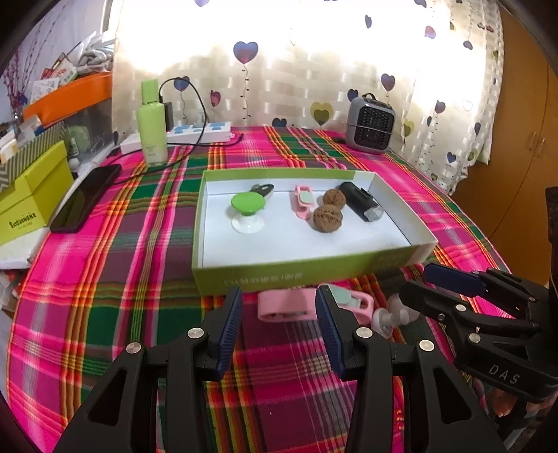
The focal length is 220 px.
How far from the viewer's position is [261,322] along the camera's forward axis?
0.495 ft

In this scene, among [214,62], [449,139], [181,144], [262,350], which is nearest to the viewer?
[262,350]

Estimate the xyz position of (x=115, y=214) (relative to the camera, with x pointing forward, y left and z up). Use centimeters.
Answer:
(21.7, 21.0, 3.0)

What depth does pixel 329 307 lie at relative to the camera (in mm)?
95

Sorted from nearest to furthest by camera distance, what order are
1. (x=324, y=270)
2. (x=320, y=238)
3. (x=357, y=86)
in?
(x=324, y=270) < (x=320, y=238) < (x=357, y=86)

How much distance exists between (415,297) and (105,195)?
389 millimetres

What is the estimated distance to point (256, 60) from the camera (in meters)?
0.395

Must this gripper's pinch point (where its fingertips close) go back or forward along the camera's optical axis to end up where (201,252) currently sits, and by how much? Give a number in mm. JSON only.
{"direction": "forward", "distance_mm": 48}

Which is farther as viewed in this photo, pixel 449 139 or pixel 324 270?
pixel 449 139

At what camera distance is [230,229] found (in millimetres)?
216

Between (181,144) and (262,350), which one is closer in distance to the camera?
(262,350)

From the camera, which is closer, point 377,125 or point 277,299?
point 277,299

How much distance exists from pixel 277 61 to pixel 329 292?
565 mm

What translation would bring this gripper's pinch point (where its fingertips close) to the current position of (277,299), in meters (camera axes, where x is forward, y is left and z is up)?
(0.014, 0.001, -0.009)

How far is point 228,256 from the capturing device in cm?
19.1

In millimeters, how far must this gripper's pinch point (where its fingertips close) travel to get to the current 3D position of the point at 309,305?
26

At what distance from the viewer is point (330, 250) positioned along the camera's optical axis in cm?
21.0

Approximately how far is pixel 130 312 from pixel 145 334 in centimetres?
2.5

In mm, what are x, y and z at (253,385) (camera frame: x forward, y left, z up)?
(116, 16, -97)

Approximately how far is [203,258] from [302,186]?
0.144 metres

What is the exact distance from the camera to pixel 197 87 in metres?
0.436

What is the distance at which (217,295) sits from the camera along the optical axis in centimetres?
16.2

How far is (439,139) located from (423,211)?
699mm

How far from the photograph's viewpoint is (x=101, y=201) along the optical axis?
23.1cm

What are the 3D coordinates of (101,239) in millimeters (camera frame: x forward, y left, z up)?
(186, 204, -3)

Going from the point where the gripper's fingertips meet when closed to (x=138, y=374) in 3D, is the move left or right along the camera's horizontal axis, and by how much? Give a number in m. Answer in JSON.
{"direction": "left", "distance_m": 0.046}

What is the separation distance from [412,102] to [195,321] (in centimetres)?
80.6
